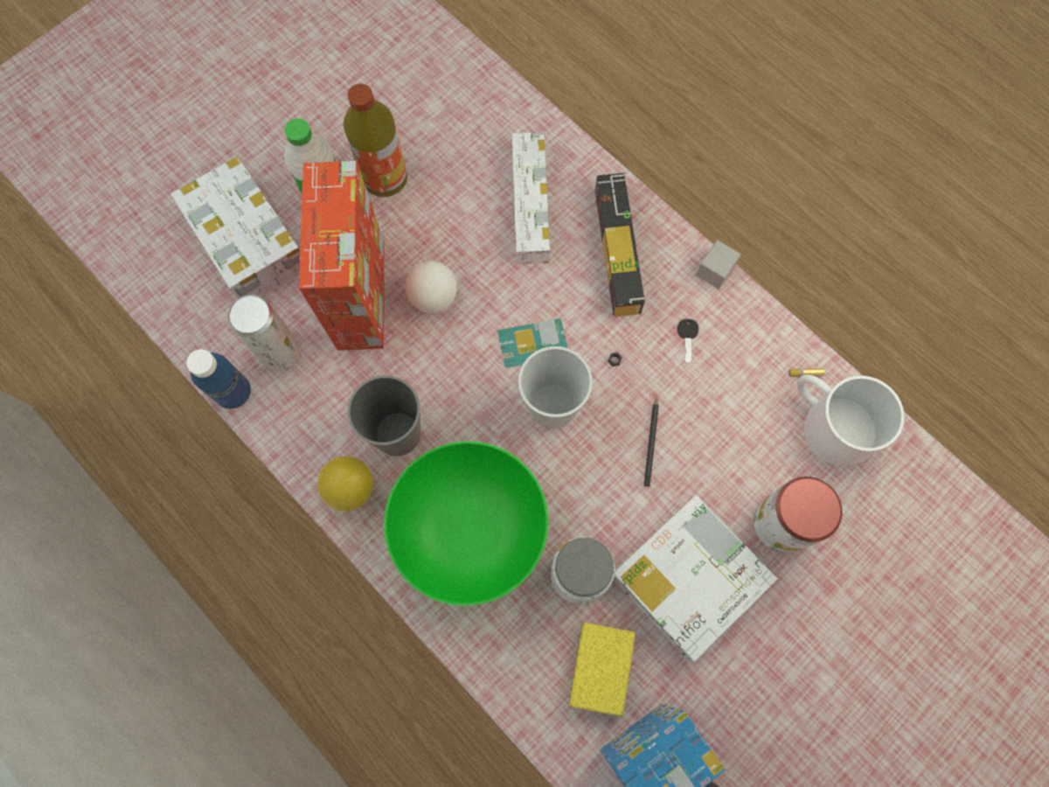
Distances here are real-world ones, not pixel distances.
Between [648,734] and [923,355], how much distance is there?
1380 mm

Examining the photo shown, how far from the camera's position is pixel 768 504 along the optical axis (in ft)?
3.32

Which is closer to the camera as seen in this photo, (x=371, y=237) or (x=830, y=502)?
(x=830, y=502)

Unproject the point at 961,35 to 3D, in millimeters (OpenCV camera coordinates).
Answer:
(1088, -892, 2191)

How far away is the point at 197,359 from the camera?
1.02 m

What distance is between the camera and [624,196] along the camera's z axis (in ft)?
3.82

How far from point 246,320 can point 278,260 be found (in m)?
0.14

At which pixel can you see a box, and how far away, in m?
[663, 752], 0.855 m

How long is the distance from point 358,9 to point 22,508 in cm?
93.1

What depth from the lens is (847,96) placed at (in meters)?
2.14

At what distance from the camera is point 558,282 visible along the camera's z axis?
46.28 inches

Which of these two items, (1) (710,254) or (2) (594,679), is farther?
(1) (710,254)

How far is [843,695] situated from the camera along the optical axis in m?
1.02

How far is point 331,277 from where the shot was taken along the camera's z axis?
3.154 ft

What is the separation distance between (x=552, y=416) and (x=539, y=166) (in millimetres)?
372

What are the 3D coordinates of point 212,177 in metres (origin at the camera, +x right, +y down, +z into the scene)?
(-0.410, -0.284, 1.156)

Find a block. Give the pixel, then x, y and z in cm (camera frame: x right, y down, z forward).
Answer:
(718,264), at (25.1, -16.7, 113.9)

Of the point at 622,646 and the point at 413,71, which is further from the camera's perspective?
the point at 413,71

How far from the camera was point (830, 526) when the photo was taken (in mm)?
968
